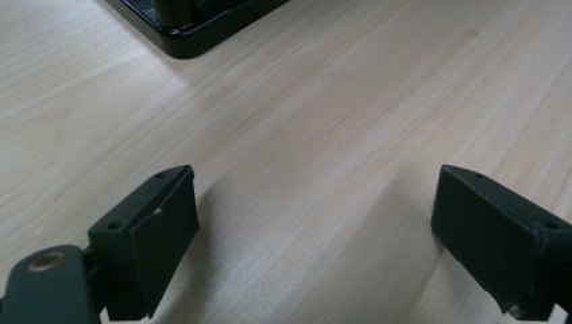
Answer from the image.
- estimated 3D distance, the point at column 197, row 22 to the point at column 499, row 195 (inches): 5
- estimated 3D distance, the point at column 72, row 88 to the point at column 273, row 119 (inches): 4
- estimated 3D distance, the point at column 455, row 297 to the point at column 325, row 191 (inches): 2
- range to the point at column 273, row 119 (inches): 5
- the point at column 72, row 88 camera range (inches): 5
